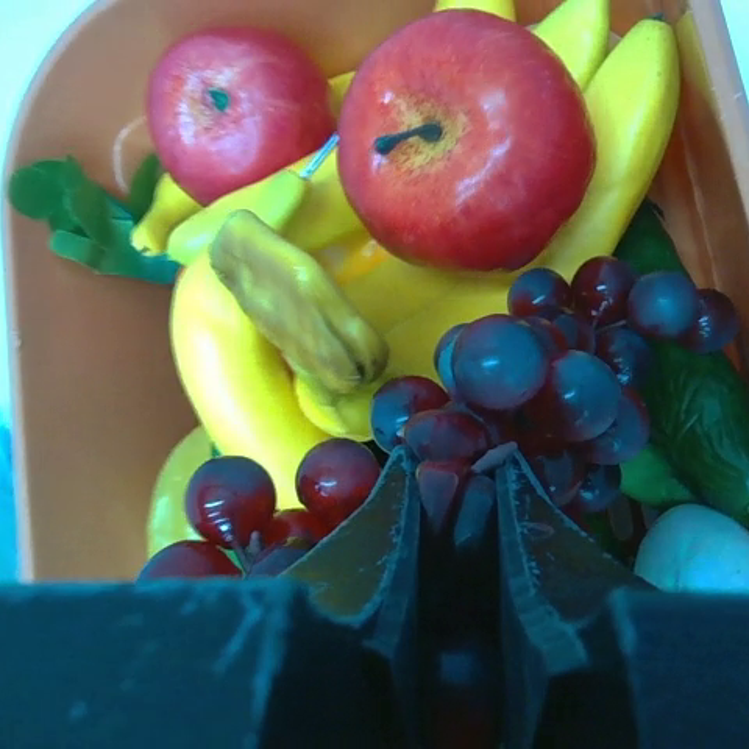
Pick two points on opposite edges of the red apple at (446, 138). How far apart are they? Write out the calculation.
Actual size ≈ 7.2 cm
Edges: (340, 134), (594, 145)
Size in pixels = sqrt((594 - 340)^2 + (145 - 134)^2) = 254 px
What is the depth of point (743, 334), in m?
0.21
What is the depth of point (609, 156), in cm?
21.7
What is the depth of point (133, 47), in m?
0.27
